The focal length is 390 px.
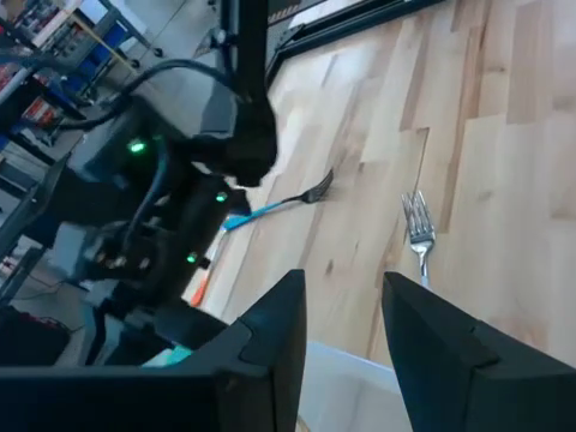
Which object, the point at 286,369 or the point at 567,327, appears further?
the point at 567,327

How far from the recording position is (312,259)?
1.518 feet

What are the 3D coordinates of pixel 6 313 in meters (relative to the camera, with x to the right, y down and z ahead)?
(-1.517, 0.530, 2.162)

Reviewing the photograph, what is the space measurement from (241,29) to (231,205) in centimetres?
15.5

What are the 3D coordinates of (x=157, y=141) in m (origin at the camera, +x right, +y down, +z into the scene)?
(-0.102, -0.059, 0.311)

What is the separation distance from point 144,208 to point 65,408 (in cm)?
28.2

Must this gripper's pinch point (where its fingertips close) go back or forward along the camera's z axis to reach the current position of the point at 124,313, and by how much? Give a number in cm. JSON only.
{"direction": "forward", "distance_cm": 19.7}

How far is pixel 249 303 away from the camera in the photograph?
48.5 centimetres

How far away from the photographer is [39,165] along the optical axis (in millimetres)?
3027

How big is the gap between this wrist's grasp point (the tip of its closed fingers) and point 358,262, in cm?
32.1

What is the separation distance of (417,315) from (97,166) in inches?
11.10

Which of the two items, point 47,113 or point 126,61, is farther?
point 126,61

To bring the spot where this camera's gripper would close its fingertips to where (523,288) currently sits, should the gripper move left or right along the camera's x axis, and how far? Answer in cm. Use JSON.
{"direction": "right", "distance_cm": 17.8}

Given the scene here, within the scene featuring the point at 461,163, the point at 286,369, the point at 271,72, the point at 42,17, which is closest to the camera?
the point at 286,369

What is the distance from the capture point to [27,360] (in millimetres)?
2214

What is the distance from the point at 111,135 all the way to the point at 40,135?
11.721 feet

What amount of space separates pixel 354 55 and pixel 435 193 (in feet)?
1.193

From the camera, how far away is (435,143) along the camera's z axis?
452 millimetres

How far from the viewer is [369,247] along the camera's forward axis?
0.424 metres

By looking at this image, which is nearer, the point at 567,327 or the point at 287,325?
the point at 287,325

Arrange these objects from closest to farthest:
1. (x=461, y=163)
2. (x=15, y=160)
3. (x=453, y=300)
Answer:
(x=453, y=300)
(x=461, y=163)
(x=15, y=160)

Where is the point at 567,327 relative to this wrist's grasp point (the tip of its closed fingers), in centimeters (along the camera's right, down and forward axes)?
(19.2, 6.3, 16.7)

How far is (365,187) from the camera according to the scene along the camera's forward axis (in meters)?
0.479

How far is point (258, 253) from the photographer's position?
52.5 centimetres

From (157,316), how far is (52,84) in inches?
138.08

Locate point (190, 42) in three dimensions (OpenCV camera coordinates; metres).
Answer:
(-1.057, -1.886, 4.293)

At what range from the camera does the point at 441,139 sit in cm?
45.1
